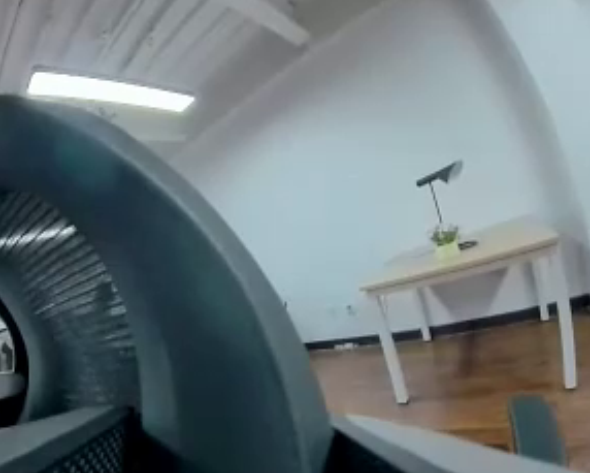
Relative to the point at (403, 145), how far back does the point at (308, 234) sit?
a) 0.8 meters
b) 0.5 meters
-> b)
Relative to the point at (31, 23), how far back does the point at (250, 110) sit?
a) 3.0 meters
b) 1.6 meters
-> b)
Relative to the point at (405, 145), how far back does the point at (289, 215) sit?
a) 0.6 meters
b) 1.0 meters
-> a)
